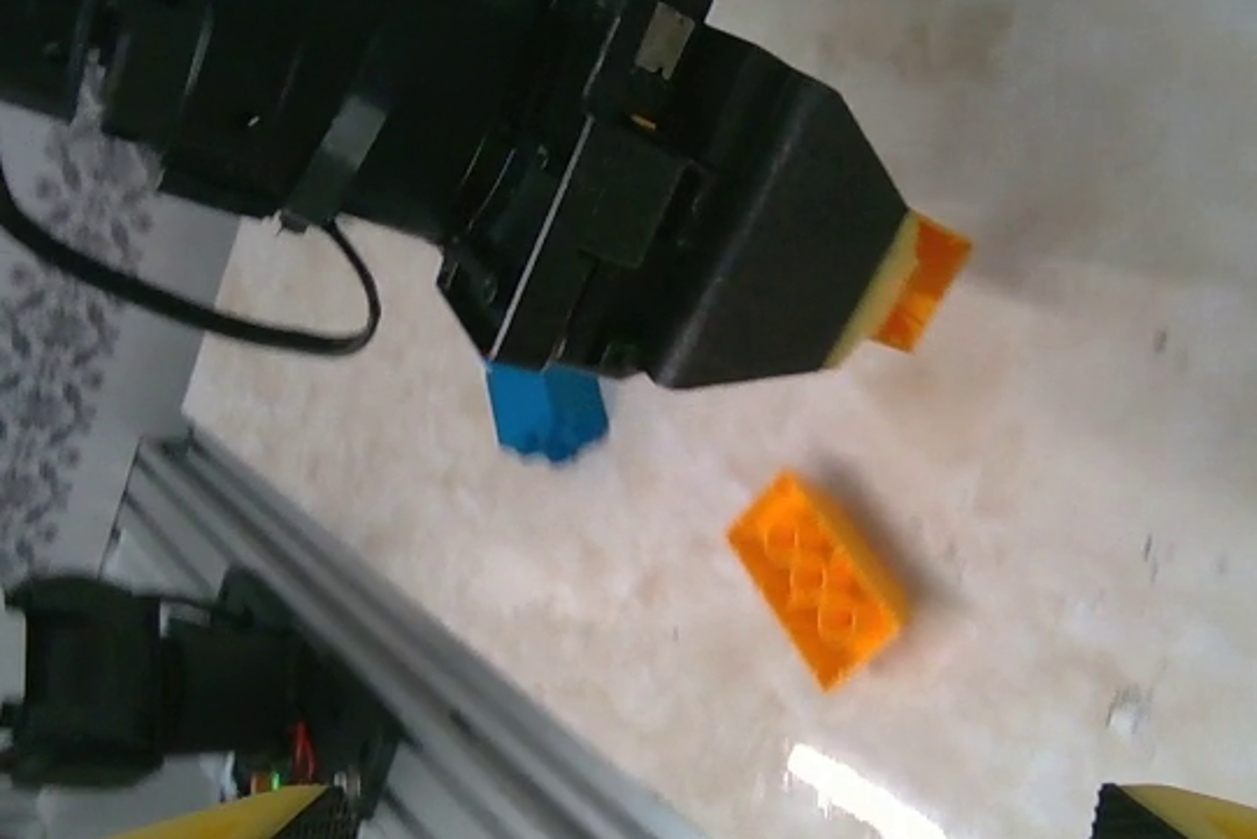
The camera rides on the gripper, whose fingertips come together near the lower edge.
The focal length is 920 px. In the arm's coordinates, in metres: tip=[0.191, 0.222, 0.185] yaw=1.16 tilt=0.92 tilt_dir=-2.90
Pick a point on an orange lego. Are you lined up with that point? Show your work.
Orange lego: pixel (842, 605)
Going straight down, the gripper lands at: (1166, 752)
Gap right in the picture ≈ -0.080 m
Gap up in the picture ≈ 0.040 m
Picture right, in the arm's axes = (cos(yaw), sin(yaw)) = (cos(1.16), sin(1.16)) = (0.399, 0.917)
Picture up, in the arm's axes = (-sin(yaw), cos(yaw)) = (-0.917, 0.399)
Move = gap right × picture right + gap up × picture up = -0.080 × (0.399, 0.917) + 0.040 × (-0.917, 0.399) = (-0.069, -0.057) m
Goal = tip + move = (0.191, 0.222) + (-0.069, -0.057) = (0.122, 0.165) m
Distance to move = √((-0.069)² + (-0.057)²) = 0.089 m
Lined up (within 0.02 m)? 0.089 ≥ 0.02, so no
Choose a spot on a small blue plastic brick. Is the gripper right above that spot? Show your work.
Small blue plastic brick: pixel (547, 412)
Going straight down, the gripper lands at: (1166, 752)
Gap right in the picture ≈ -0.198 m
Gap up in the picture ≈ 0.121 m
Picture right, in the arm's axes = (cos(yaw), sin(yaw)) = (cos(1.16), sin(1.16)) = (0.399, 0.917)
Picture up, in the arm's axes = (-sin(yaw), cos(yaw)) = (-0.917, 0.399)
Move = gap right × picture right + gap up × picture up = -0.198 × (0.399, 0.917) + 0.121 × (-0.917, 0.399) = (-0.190, -0.133) m
Goal = tip + move = (0.191, 0.222) + (-0.190, -0.133) = (0.001, 0.089) m
Distance to move = √((-0.190)² + (-0.133)²) = 0.232 m
Lined up (within 0.02 m)? 0.232 ≥ 0.02, so no
